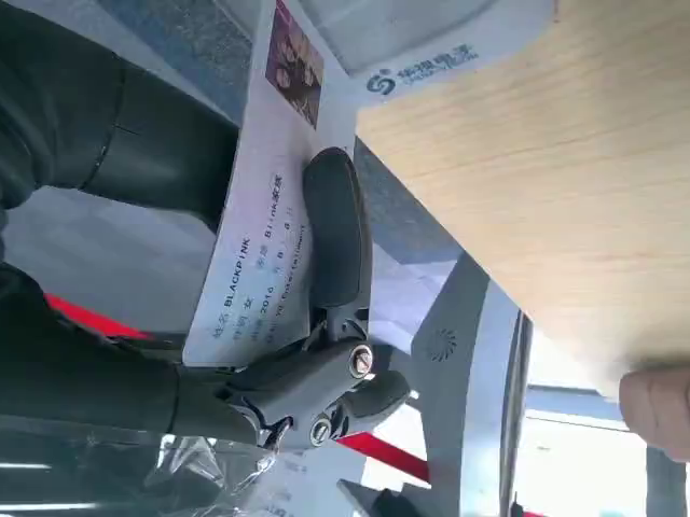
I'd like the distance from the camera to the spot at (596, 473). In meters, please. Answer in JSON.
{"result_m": 3.01}

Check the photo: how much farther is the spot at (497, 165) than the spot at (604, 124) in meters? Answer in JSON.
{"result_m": 0.04}

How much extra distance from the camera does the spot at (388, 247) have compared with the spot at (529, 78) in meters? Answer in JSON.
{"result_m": 1.85}

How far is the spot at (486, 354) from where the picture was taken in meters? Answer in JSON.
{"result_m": 1.25}

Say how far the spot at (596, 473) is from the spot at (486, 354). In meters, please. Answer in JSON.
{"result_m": 2.43}

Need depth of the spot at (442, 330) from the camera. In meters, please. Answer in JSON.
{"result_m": 1.29}

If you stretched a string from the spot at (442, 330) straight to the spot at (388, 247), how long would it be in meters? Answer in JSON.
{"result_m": 0.77}

